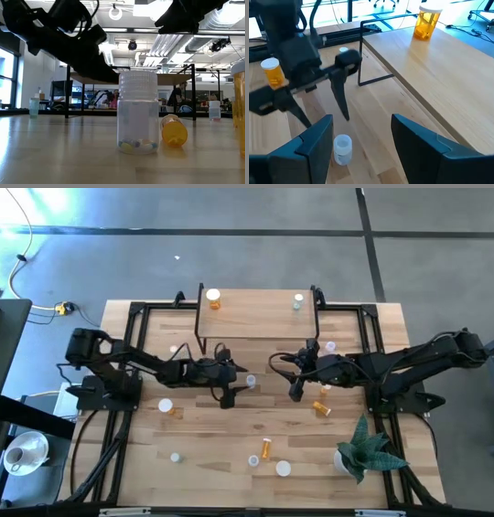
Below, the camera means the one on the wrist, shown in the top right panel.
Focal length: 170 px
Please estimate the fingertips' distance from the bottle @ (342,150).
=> 0.186m
